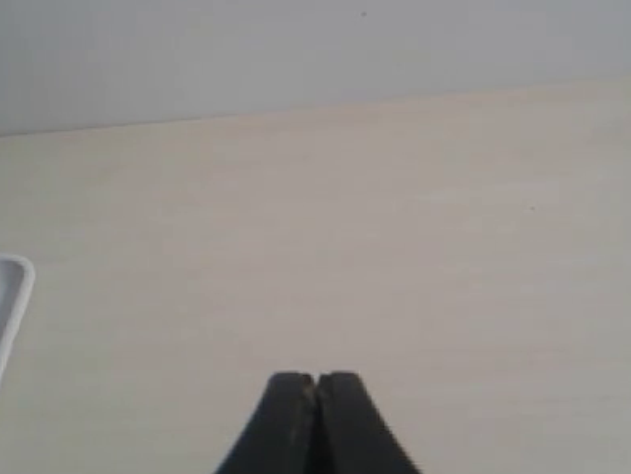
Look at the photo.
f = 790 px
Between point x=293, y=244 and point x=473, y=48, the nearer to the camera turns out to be point x=293, y=244.
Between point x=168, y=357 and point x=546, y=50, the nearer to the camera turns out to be point x=168, y=357.
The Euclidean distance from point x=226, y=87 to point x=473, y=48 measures 0.215 m.
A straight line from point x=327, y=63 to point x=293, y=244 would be 0.220 m long.
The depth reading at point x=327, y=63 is 0.673 m.
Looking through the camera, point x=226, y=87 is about 0.679 m away.
